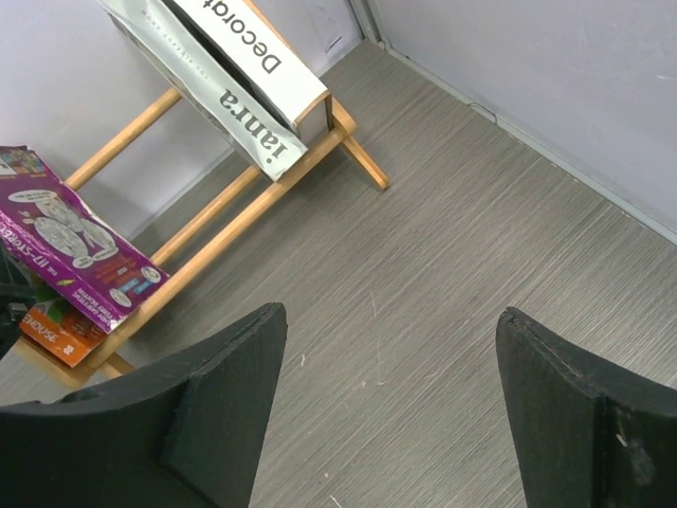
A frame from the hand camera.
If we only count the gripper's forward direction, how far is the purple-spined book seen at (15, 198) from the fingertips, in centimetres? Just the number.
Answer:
21.5
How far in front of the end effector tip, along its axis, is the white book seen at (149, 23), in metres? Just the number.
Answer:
0.288
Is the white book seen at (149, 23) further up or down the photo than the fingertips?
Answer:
up
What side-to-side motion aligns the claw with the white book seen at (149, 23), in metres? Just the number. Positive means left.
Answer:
0.190
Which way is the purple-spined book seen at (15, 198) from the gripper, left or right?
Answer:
left
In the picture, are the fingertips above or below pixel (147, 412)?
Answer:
above
